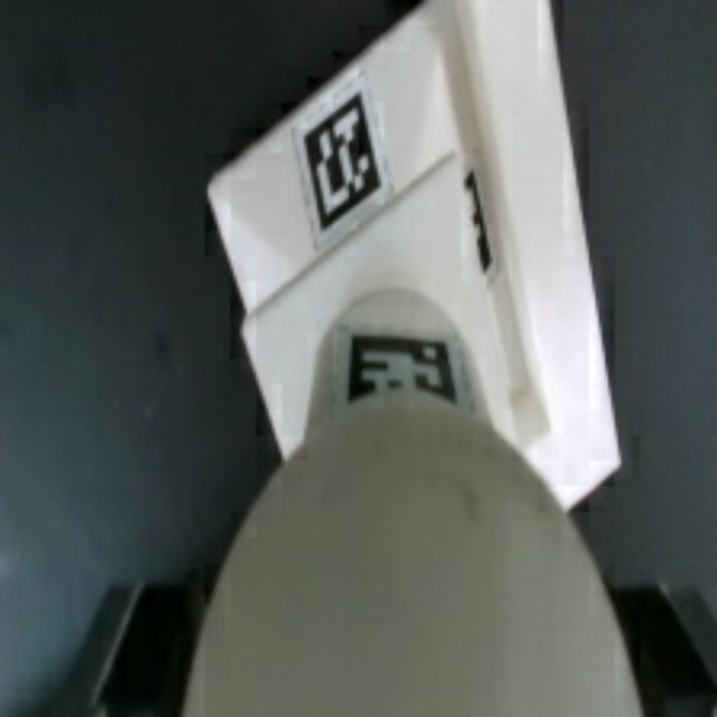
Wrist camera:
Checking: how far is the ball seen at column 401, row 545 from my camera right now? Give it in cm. 6.1
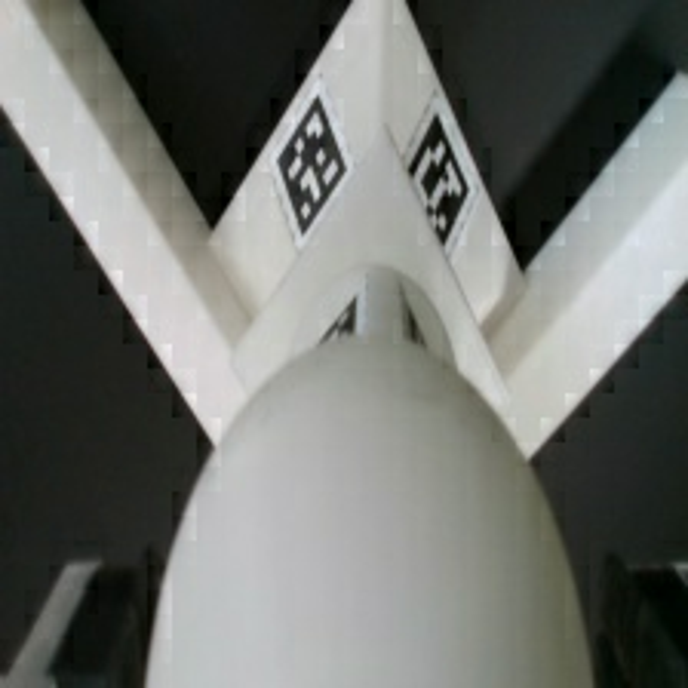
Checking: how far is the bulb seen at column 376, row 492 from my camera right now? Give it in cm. 5.6
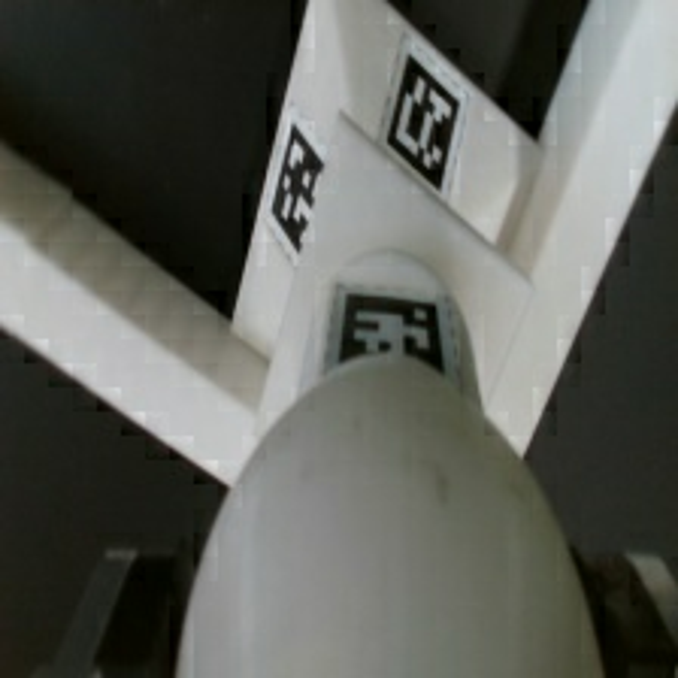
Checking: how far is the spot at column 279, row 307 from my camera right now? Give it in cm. 17.9
